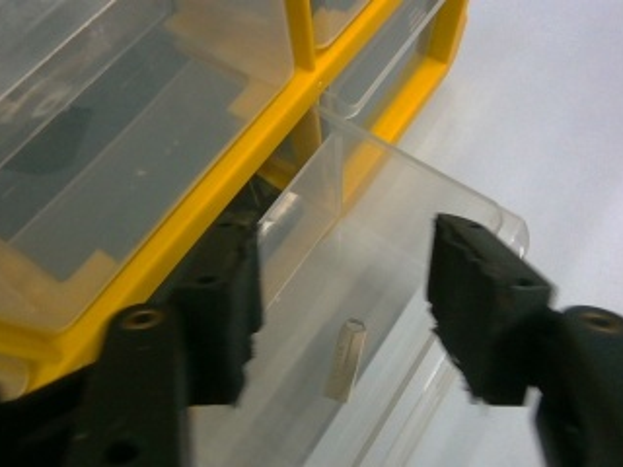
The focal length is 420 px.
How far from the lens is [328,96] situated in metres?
0.160

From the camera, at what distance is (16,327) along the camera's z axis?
0.332 ft

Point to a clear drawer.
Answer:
(380,283)

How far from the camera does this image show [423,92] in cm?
25.9

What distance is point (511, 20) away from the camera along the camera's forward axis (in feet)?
1.007

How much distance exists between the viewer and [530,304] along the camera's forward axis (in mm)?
73

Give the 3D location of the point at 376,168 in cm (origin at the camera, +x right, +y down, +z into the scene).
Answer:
(2.6, -2.6, 17.0)

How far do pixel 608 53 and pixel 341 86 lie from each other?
0.776 ft

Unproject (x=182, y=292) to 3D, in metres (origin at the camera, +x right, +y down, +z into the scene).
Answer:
(-0.023, 0.011, 0.076)

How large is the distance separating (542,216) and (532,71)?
0.110 metres

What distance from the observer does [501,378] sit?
0.078m

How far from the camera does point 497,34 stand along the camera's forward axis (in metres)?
0.303

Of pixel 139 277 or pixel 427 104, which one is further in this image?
pixel 427 104

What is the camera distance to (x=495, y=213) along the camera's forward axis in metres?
0.137

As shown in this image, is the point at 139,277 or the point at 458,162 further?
the point at 458,162

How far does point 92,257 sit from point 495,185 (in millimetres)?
225

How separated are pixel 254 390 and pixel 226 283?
0.163 metres

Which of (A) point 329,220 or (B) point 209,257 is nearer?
(B) point 209,257
